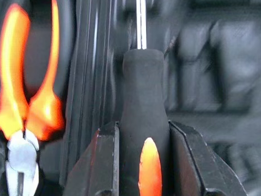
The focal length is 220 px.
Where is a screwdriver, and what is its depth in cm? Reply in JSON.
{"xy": [145, 173], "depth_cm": 7.5}
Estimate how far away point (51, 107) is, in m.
0.111
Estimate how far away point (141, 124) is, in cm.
7.9
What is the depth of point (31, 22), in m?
0.133
